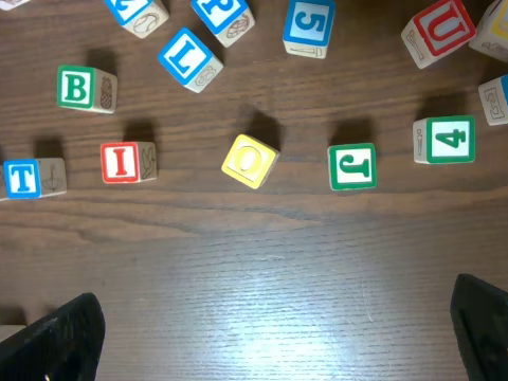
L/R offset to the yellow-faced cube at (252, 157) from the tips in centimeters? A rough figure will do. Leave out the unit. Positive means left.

+1

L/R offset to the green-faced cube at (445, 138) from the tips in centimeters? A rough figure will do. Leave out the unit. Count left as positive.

-11

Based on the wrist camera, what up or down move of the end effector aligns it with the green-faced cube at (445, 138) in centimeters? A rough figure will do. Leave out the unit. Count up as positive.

+1

